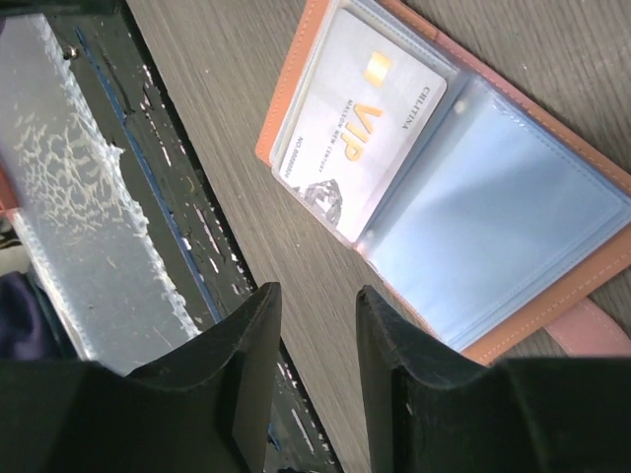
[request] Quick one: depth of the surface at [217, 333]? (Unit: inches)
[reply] About 3.8 inches.
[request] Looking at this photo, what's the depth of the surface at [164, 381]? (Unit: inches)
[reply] 2.6 inches, roughly.
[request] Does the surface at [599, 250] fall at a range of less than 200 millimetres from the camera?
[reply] yes
